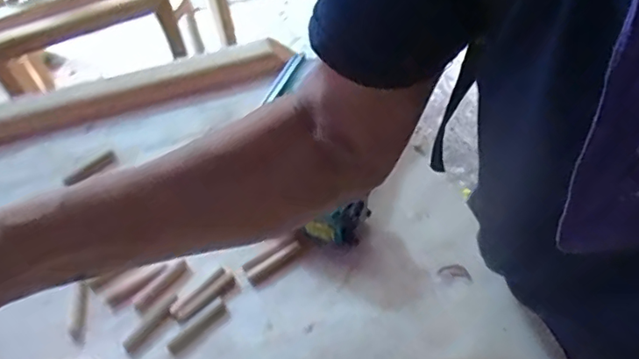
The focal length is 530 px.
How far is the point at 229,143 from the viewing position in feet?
1.191

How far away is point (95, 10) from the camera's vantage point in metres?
1.044

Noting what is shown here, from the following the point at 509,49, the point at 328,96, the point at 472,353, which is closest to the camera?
the point at 509,49

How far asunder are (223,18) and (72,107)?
0.705 meters

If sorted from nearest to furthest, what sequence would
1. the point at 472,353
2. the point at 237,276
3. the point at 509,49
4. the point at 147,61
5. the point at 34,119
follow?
the point at 509,49 → the point at 472,353 → the point at 237,276 → the point at 34,119 → the point at 147,61

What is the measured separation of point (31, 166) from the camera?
1.984ft

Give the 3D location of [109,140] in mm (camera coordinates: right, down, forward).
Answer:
(-233, -43, 620)

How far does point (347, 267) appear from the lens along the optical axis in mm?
506

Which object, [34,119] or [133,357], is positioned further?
[34,119]

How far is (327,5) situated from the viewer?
31.3 cm

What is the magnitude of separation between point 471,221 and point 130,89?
41.4cm

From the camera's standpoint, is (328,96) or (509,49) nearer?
(509,49)

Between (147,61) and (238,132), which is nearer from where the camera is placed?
(238,132)

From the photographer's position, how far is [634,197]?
209mm

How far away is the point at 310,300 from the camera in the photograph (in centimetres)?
48.5

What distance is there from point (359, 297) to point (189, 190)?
0.668 feet

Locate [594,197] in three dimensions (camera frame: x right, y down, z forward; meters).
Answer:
(0.117, 0.007, 0.216)

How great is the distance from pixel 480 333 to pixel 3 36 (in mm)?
963

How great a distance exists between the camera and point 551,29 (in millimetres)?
216

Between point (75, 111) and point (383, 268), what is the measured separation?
393mm

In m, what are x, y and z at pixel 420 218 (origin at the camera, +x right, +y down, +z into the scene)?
(0.102, 0.039, 0.527)

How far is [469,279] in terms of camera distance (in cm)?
48.8

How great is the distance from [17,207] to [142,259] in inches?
3.06
